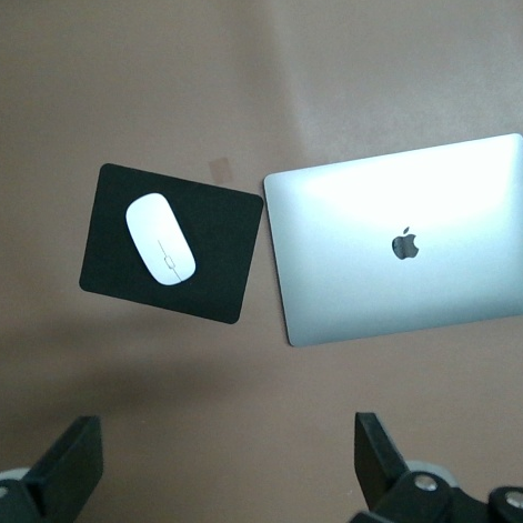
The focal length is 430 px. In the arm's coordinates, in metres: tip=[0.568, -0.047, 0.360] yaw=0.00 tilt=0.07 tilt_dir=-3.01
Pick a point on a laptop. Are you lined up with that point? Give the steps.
Laptop: at (411, 240)
Going straight down, the gripper lands at: (271, 283)
Offset right in the picture ≈ 0.166 m
Offset up in the picture ≈ 0.051 m
Picture right, in the arm's axes = (cos(yaw), sin(yaw)) = (cos(0.00), sin(0.00)) = (1.000, 0.000)
Picture up, in the arm's axes = (-sin(yaw), cos(yaw)) = (0.000, 1.000)
Move = offset right × picture right + offset up × picture up = 0.166 × (1.000, 0.000) + 0.051 × (0.000, 1.000) = (0.166, 0.051) m
Goal = tip + move = (0.568, -0.047) + (0.166, 0.051) = (0.734, 0.004) m
Length of the move = √(0.166² + 0.051²) = 0.174 m
Lined up (within 0.02 m)? 0.174 ≥ 0.02, so no
